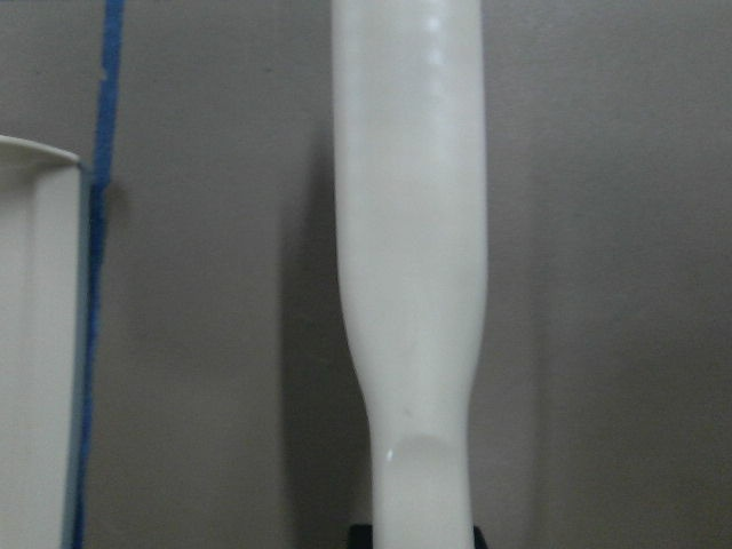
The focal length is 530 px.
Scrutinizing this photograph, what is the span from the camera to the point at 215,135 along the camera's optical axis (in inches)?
10.39

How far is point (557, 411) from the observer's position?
24.8 centimetres

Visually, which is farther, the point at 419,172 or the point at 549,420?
the point at 549,420

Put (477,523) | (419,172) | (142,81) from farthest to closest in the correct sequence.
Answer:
(142,81)
(477,523)
(419,172)

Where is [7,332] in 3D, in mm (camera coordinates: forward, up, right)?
(262, -30, -179)

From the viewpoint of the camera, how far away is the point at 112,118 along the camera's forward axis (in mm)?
267

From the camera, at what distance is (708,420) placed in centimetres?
24.4

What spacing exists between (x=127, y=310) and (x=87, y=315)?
21 millimetres

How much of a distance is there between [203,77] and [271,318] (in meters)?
0.126

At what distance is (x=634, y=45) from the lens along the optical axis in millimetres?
256

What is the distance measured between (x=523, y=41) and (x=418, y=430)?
0.211 m

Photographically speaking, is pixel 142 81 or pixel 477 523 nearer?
pixel 477 523

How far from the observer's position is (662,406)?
24.6 cm

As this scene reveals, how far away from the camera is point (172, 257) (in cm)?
26.2

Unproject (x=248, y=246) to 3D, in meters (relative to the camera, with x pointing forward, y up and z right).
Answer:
(0.260, 0.013, -0.058)

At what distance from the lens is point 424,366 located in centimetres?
12.7

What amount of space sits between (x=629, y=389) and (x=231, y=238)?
0.203 m

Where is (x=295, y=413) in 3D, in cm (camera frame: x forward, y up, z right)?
(25.4, -6.8, -3.4)

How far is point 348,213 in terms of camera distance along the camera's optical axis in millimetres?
136

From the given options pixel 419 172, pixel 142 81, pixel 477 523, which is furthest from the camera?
pixel 142 81

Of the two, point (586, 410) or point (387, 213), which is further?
point (586, 410)

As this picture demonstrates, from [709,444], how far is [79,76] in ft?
1.165

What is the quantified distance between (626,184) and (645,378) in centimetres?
9.2
